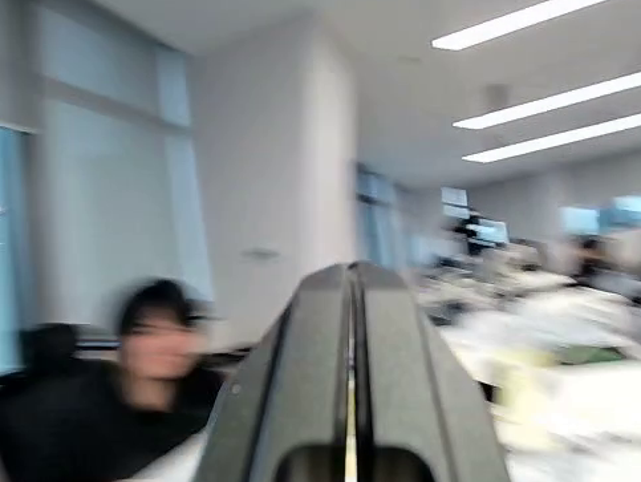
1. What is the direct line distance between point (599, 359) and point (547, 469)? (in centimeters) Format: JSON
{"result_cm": 73.7}
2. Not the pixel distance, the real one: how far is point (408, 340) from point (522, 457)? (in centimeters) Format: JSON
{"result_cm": 80.7}
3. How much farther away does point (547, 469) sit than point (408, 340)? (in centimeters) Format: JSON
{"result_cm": 48.8}
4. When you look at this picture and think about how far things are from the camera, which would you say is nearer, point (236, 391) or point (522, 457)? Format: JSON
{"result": "point (236, 391)"}
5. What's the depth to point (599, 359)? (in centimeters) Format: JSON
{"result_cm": 111.6}
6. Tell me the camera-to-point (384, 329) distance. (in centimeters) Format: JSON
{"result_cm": 6.9}
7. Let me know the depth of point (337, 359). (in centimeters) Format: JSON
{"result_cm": 6.5}
